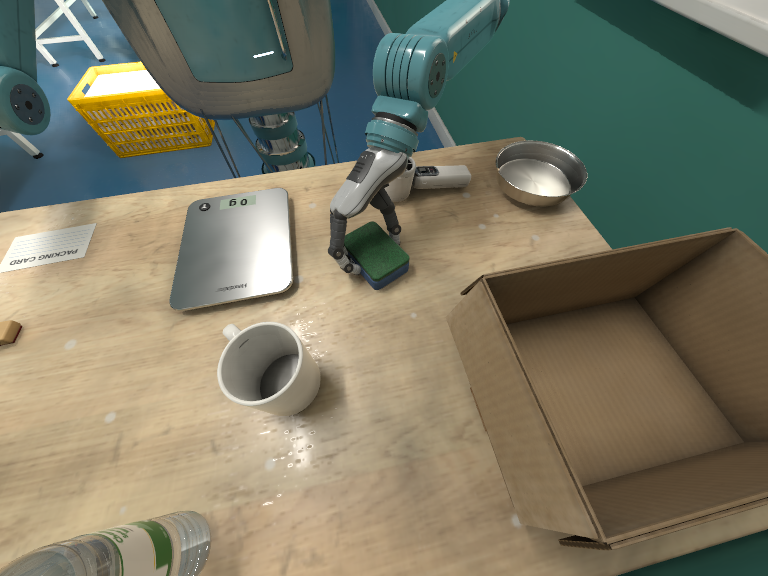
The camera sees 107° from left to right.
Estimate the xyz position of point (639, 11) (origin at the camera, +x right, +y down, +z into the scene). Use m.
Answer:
(0.590, -0.638, 0.658)

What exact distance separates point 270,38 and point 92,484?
28.82 inches

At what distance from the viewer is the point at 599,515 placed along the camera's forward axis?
0.20 meters

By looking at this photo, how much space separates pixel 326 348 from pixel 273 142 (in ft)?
2.25

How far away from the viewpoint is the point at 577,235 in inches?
18.26

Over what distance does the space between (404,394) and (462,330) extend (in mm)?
116

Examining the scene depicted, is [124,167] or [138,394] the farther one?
[124,167]

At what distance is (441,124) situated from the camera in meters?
1.88

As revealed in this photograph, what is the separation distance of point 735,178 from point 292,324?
0.86m

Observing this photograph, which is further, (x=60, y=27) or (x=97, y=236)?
(x=60, y=27)

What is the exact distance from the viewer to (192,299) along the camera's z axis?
1.291 ft

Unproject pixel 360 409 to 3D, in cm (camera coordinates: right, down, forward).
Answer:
(-2.8, 14.3, 33.5)

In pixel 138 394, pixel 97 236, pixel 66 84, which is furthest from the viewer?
pixel 66 84

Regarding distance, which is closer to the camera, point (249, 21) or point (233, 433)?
point (233, 433)

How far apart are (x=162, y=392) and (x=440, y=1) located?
7.293 feet

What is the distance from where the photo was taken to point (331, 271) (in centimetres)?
43.5

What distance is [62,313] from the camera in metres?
0.41

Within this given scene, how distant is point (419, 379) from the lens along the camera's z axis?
13.82 inches

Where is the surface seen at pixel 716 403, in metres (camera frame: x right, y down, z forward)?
(0.381, 0.132, 0.326)

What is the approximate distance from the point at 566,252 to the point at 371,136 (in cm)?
34.4

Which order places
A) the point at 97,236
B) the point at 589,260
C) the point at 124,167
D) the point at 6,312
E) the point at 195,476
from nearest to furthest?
1. the point at 589,260
2. the point at 195,476
3. the point at 6,312
4. the point at 97,236
5. the point at 124,167

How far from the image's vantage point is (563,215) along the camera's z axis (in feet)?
1.60

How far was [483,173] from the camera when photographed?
54.6 centimetres
